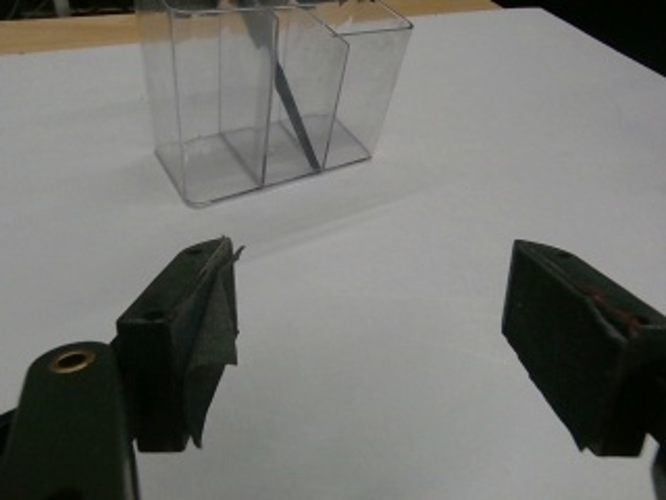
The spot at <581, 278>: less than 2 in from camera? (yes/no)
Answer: no
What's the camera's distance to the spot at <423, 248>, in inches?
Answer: 9.9 in
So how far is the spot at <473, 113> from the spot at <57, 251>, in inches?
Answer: 12.2 in
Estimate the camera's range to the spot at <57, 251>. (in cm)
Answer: 20.4 cm
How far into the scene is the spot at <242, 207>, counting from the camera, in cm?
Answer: 24.7 cm
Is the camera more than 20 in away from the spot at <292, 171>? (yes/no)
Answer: no
